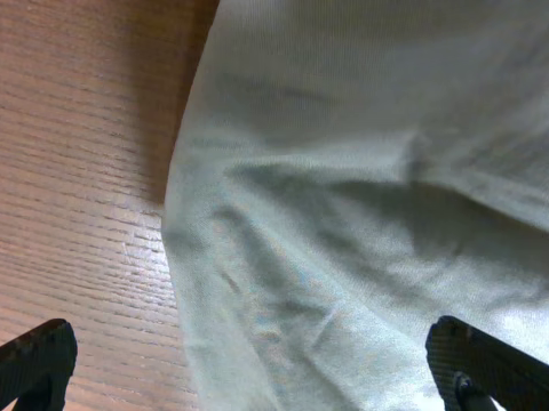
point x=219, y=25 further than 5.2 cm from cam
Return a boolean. true
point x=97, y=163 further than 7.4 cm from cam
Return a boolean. true
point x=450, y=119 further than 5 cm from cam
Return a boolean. true
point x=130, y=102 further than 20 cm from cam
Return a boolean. false
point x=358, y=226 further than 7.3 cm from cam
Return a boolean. true
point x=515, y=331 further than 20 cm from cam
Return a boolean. false
